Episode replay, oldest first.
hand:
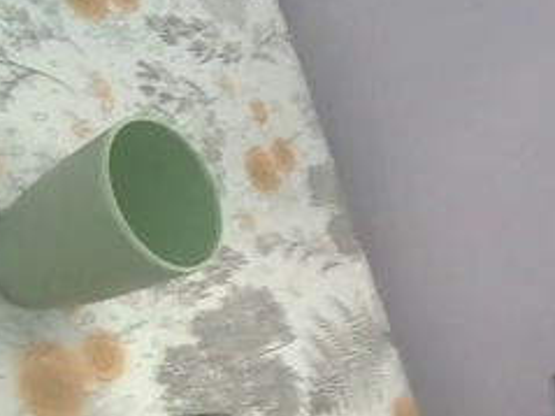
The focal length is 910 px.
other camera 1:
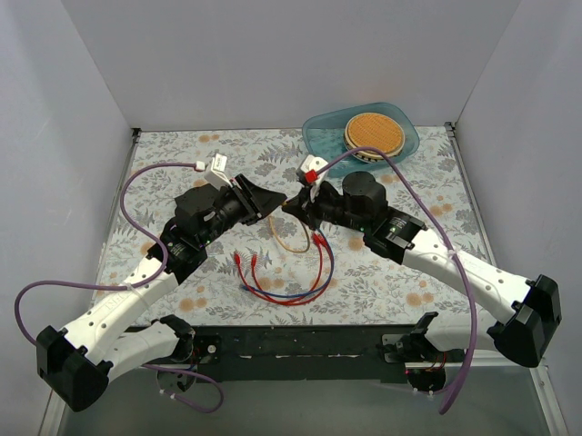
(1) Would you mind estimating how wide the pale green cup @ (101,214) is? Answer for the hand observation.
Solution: 6.8cm
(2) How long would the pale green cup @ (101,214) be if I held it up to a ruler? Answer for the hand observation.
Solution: 11.9cm
